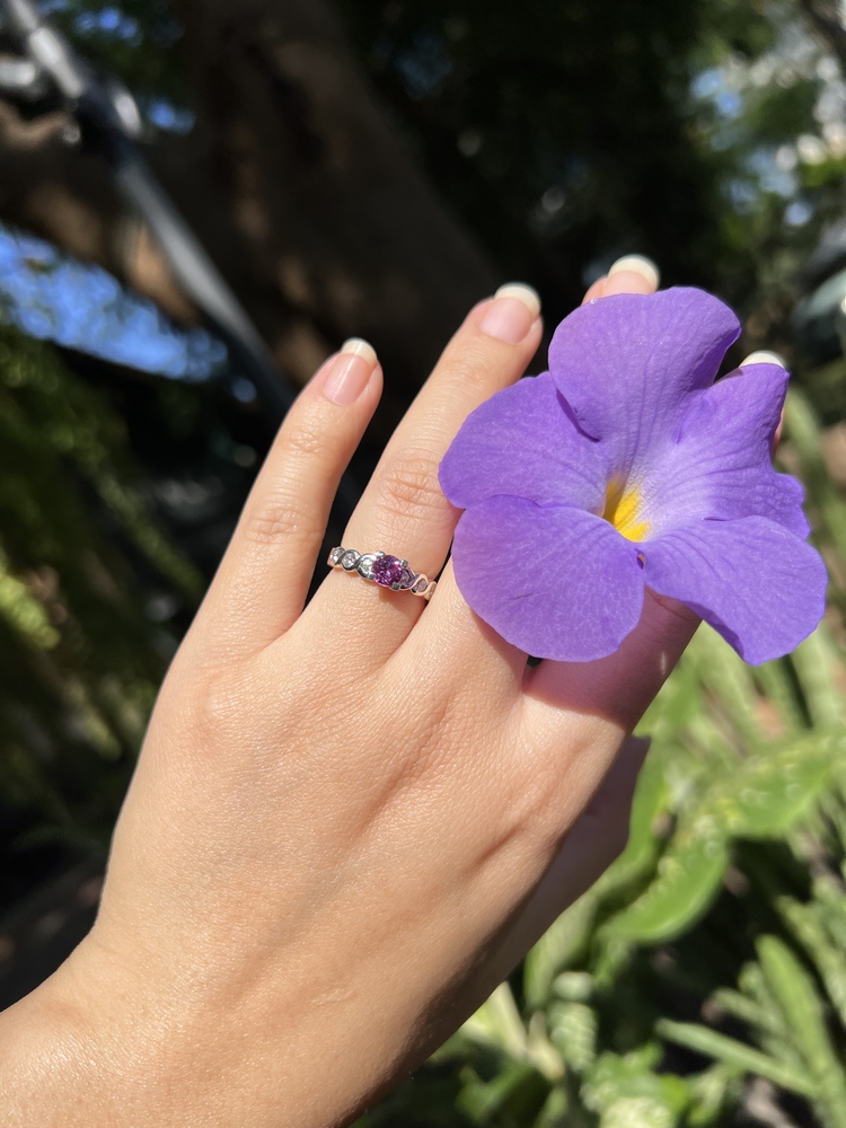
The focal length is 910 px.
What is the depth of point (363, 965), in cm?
15.7
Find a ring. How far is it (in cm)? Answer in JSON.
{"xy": [382, 571], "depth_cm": 16.4}
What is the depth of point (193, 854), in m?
0.16
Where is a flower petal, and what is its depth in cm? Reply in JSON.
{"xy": [549, 578], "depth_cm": 14.6}
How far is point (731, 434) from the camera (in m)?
0.16
